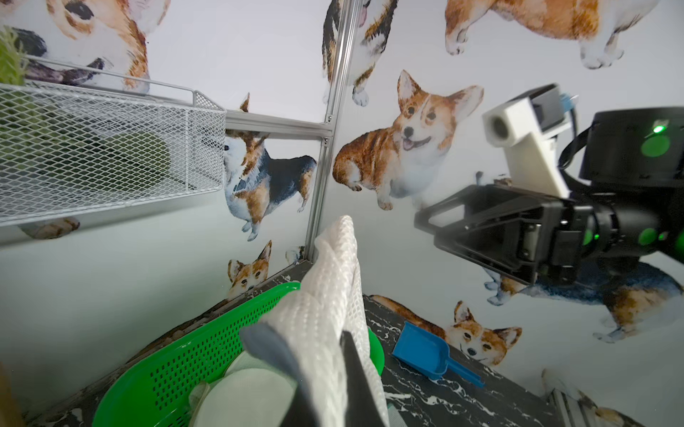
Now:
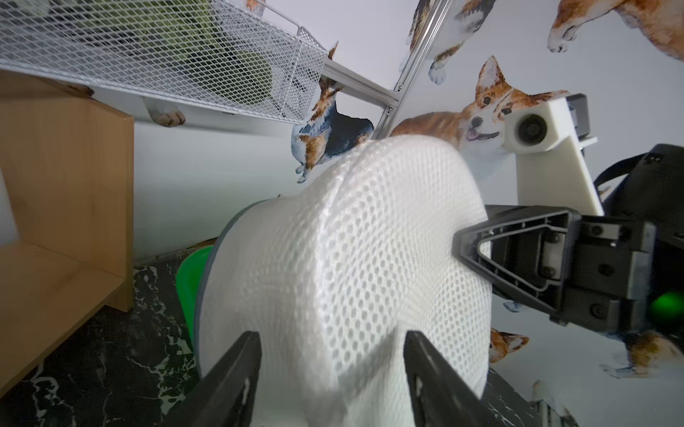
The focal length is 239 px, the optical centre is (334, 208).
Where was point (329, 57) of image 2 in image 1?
[243, 110]
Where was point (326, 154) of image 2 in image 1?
[272, 202]
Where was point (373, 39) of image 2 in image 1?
[287, 81]
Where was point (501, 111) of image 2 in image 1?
[427, 117]
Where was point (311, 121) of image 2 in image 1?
[244, 175]
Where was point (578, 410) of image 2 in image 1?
[590, 387]
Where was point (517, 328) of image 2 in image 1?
[508, 321]
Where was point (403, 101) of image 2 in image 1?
[337, 129]
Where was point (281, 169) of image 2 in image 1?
[226, 235]
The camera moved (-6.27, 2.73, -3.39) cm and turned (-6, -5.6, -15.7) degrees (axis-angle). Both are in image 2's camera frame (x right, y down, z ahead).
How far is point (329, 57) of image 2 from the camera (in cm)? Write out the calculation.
Same point in image 1: (243, 110)
Lens distortion: small, but non-square pixels can throw off triangulation
Depth by eye ≈ 50.8 cm
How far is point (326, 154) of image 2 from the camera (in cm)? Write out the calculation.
Same point in image 1: (272, 202)
Lens distortion: small
Corrected for the turn = (272, 202) rotated by (6, 5.6, 15.7) degrees = (303, 164)
Shift in x = 303 − 326 = -23 px
Pixels from centre = 303 − 334 = -31 px
Depth = (focal length × move right − pixels from centre × move ahead) / shift = (239 × (-6.27) − (-31) × (-3.39)) / (-23) = (-1498.53 − 105.09) / (-23) = -1603.62 / (-23) = 69.7 cm
